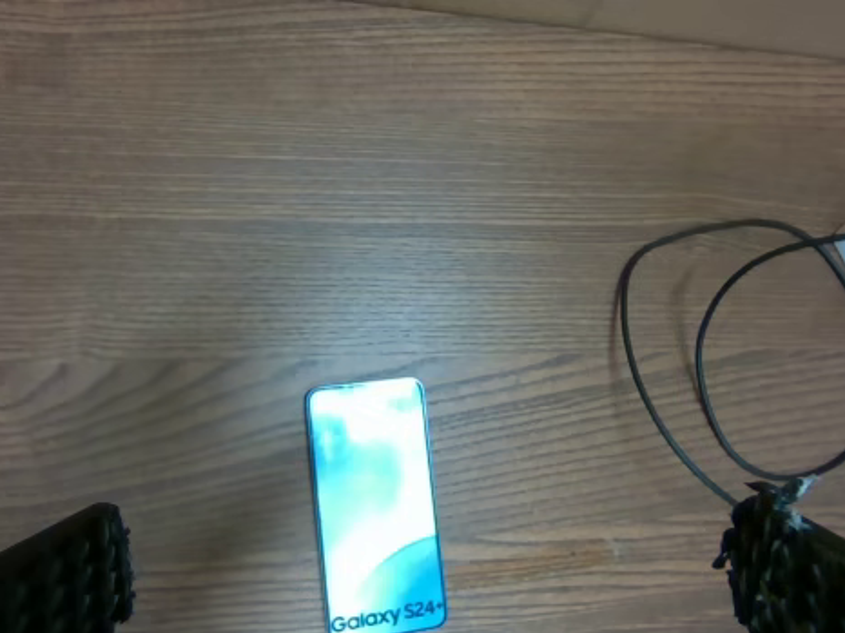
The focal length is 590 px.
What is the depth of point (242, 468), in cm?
36.2
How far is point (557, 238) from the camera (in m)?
0.430
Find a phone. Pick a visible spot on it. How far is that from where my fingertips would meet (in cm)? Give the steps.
Where the fingertips would meet: pixel (407, 536), depth ≈ 9.5 cm
Phone: pixel (381, 555), depth ≈ 36.6 cm
Forward = object depth − fingertip depth = 36.6 − 9.5 = 27.1 cm
Right of the fingertips ≈ -1.9 cm
Down from the fingertips ≈ 10.8 cm
Straight-line distance = √(forward² + right² + down²) = √(27.1² + (-1.9)² + 10.8²) = 29.2 cm
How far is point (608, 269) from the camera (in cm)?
43.6
